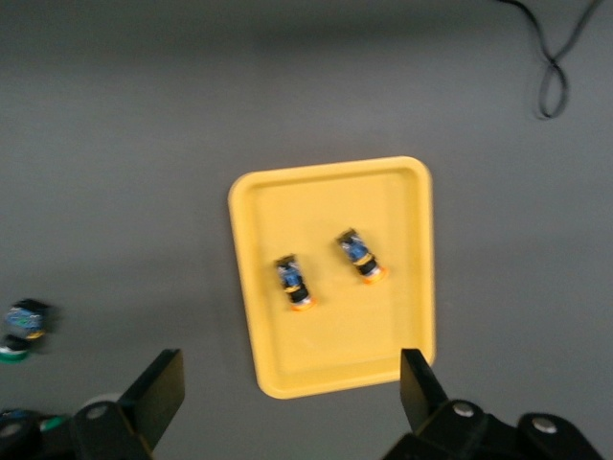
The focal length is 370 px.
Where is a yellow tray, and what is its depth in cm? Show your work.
Location: (341, 344)
Endpoints: (242, 288), (432, 265)
Size in pixels = sqrt((432 - 242)**2 + (288 - 265)**2) = 191 px
Physical size ~ 26.7 cm
Depth = focal length * physical size / size in pixels = 370 * 26.7 / 191 = 51.7 cm
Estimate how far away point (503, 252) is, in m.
0.566
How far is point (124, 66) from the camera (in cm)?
45.1
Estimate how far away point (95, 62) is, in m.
0.447
